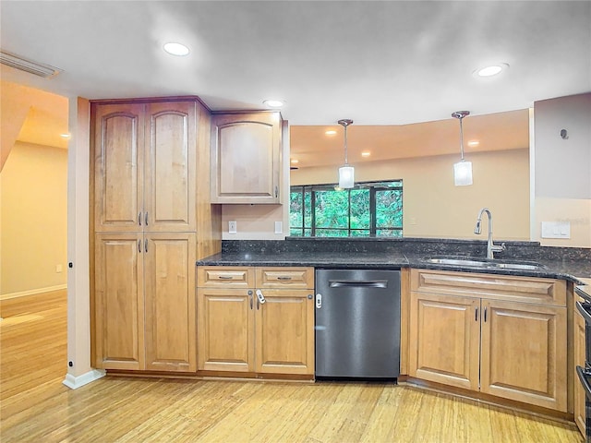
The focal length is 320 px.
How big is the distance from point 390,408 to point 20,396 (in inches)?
97.5

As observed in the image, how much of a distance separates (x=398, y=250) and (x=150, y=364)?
7.26 feet

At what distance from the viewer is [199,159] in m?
2.50

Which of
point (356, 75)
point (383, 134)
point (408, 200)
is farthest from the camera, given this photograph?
point (408, 200)

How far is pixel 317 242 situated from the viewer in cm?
297

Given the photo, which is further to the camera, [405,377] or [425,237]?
[425,237]

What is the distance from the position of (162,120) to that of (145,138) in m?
0.19

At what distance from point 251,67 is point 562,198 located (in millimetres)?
2456

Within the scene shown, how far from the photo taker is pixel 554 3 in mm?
1360

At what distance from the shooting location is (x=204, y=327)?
2410mm

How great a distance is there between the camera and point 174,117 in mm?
2428

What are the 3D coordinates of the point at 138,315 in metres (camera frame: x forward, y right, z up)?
(2.42, -1.17, -0.70)

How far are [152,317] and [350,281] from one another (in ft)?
4.90

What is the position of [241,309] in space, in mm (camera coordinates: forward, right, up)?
(2396, -399, -652)

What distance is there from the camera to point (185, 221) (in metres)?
2.41

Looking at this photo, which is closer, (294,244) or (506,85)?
(506,85)

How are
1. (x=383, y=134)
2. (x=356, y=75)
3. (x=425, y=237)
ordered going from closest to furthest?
(x=356, y=75)
(x=425, y=237)
(x=383, y=134)

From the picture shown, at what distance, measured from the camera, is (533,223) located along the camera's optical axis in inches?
102

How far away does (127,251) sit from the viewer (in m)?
2.44

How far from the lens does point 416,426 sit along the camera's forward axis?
1.88 m

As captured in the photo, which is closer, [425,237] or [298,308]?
[298,308]

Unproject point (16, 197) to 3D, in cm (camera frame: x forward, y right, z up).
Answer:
(481, -414, 35)

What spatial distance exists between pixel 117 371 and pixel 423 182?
18.6 feet
